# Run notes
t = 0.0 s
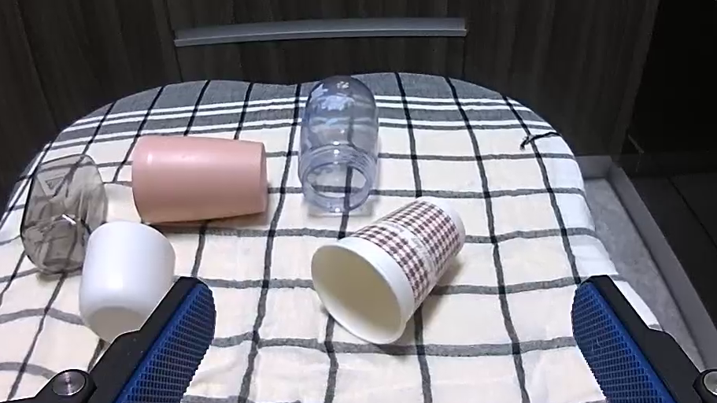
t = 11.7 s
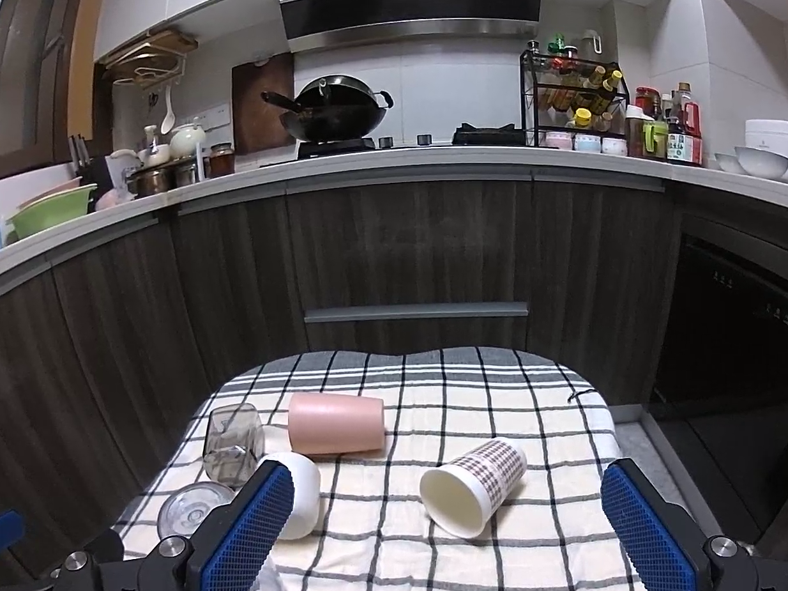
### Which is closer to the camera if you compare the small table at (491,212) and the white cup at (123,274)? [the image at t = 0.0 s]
the white cup

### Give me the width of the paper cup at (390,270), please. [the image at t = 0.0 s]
approximately 0.060 metres

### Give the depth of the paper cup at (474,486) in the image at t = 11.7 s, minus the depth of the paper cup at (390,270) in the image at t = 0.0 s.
0.043 metres

